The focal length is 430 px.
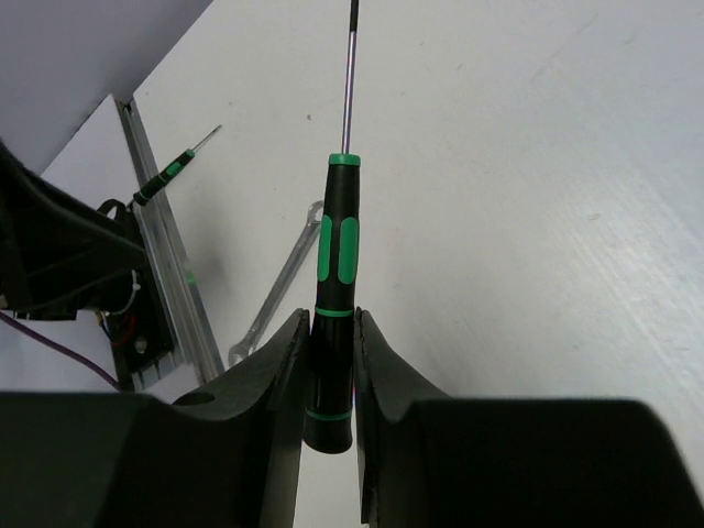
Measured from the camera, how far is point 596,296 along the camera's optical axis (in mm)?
284

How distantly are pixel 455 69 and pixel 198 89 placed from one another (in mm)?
327

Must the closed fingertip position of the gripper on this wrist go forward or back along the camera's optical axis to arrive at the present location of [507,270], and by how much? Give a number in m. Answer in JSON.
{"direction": "forward", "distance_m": 0.165}

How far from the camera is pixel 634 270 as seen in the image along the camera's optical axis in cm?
27.5

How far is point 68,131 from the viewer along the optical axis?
64.7cm

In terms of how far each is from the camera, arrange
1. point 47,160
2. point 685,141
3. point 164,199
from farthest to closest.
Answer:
point 47,160, point 164,199, point 685,141

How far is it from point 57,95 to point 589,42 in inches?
25.82

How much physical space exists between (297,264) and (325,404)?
278 mm

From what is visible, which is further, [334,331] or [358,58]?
[358,58]

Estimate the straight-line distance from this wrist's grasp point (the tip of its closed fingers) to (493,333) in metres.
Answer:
0.199

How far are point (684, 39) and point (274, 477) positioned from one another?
0.362 metres

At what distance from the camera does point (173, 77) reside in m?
0.557

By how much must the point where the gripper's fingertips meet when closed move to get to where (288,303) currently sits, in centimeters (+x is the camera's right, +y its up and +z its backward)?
(-5.4, -1.4, -26.0)

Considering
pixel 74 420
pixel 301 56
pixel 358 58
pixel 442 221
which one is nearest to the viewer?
pixel 74 420

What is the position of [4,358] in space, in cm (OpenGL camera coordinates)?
(-54.7, -13.7, -67.0)

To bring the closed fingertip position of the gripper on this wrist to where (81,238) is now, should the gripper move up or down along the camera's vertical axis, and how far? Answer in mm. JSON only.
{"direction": "up", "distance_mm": 37}

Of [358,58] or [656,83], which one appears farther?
[358,58]

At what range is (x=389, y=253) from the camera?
14.33 inches

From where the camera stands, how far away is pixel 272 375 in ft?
0.289

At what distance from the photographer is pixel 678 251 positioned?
265 mm

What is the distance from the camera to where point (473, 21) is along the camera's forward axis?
356 millimetres

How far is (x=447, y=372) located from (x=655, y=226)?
170 millimetres

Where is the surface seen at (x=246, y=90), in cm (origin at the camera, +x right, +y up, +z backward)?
(-11.8, 20.2, -48.2)

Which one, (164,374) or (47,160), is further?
(47,160)

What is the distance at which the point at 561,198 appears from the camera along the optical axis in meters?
0.303

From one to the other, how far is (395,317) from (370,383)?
0.888 ft

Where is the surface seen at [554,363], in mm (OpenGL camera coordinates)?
(137, -63, -290)
